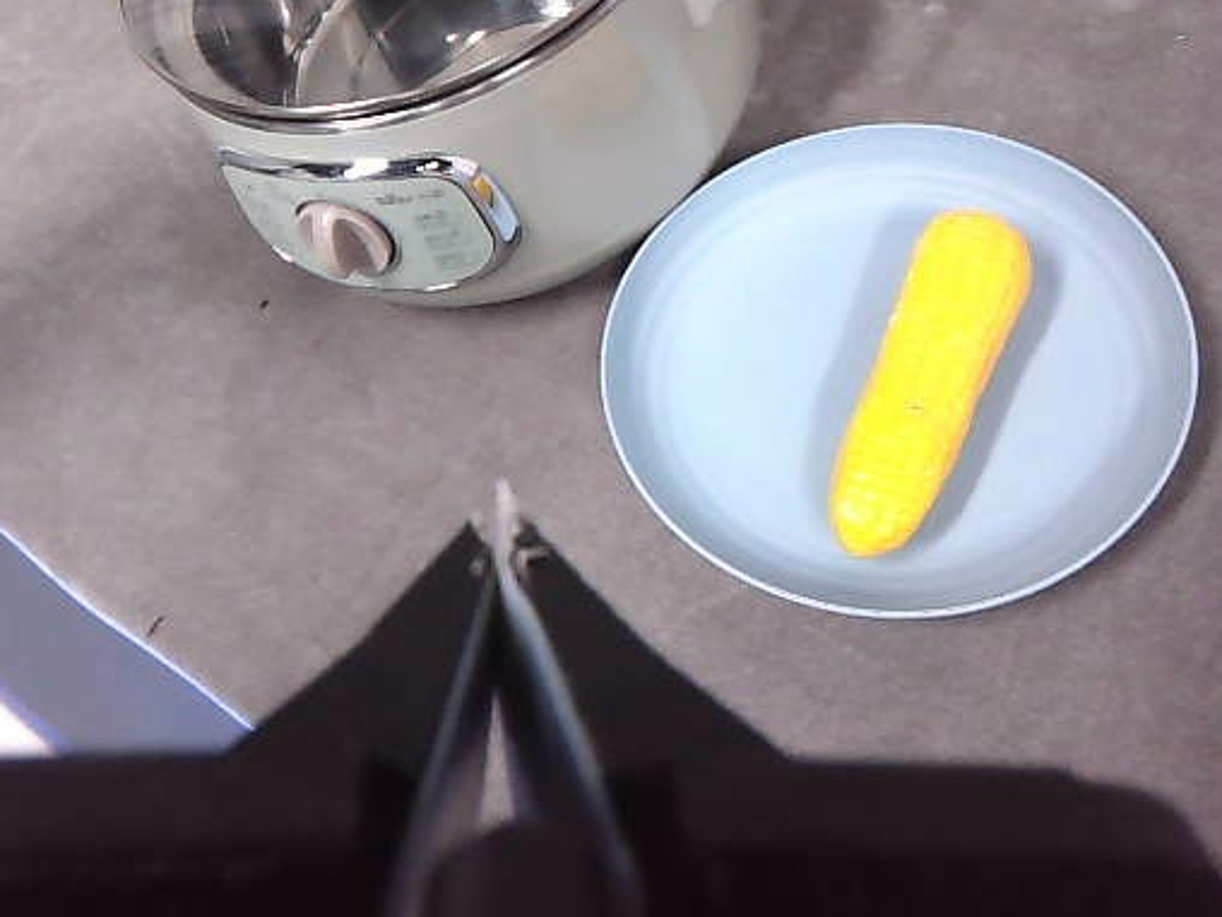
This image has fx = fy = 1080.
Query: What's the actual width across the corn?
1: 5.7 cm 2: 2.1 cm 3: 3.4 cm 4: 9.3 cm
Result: 3
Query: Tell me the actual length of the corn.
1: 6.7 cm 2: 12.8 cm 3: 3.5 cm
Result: 2
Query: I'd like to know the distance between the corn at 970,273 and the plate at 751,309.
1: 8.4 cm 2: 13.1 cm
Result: 1
